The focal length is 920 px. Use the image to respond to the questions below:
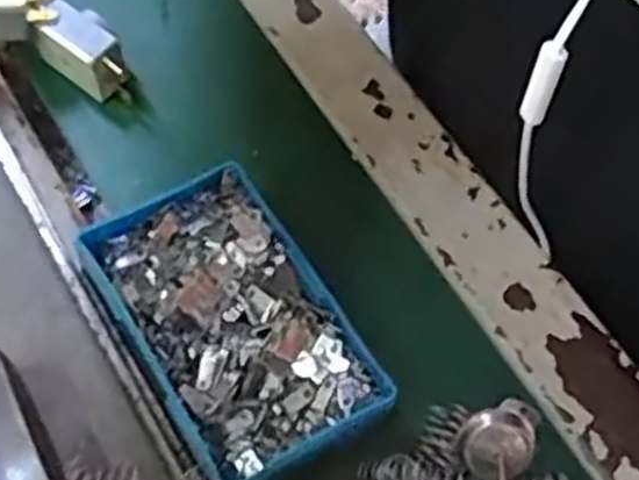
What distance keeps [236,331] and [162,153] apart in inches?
3.77

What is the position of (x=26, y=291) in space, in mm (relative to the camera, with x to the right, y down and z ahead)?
(-104, 18, 324)

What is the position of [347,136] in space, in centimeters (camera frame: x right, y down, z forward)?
(1.2, -4.4, 39.1)

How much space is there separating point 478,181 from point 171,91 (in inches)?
5.51

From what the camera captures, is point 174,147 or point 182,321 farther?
point 174,147

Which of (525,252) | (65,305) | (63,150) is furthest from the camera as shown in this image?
(63,150)

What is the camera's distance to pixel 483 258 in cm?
36.6

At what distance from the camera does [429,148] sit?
15.32 inches

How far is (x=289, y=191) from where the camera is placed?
1.281ft

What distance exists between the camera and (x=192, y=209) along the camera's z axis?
0.35 metres

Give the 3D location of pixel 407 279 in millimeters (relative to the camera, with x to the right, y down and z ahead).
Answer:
(37, 17, 385)

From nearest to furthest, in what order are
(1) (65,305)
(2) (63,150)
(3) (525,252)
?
(1) (65,305) < (3) (525,252) < (2) (63,150)

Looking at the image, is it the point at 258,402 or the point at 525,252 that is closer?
the point at 258,402

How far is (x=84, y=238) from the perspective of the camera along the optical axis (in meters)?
0.34

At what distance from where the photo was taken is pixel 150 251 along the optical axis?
1.140ft

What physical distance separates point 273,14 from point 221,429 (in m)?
0.20

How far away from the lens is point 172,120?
40.1 centimetres

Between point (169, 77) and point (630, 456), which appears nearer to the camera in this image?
point (630, 456)

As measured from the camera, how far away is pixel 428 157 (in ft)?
1.27

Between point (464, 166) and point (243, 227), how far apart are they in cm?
9.9

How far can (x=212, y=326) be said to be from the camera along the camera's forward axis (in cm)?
34.0

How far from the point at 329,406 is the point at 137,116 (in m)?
0.16

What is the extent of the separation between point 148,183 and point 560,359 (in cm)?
18.2
